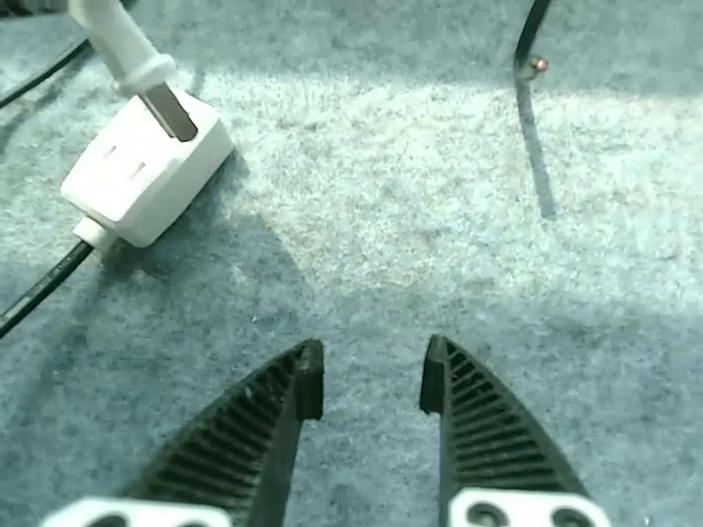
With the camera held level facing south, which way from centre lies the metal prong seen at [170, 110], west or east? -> East.
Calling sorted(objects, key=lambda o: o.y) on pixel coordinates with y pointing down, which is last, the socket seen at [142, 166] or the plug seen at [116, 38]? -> The socket.
